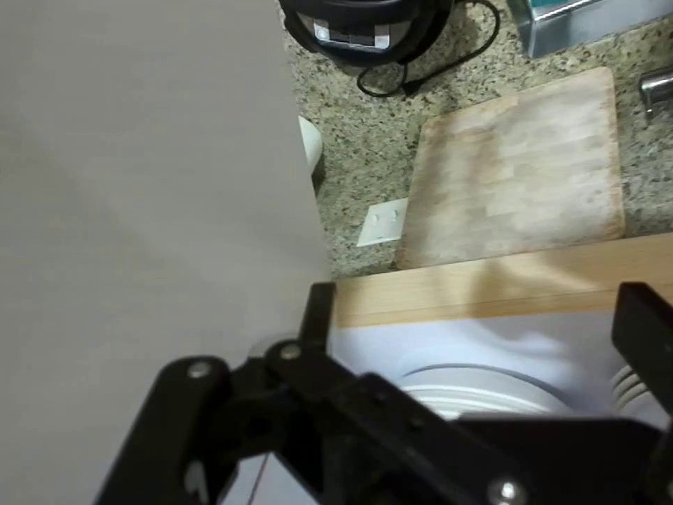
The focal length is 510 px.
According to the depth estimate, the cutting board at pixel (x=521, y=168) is 86.1 cm from the camera.
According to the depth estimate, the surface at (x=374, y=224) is 108.1 cm from the camera.
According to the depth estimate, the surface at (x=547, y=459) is 8.4 cm from the camera.
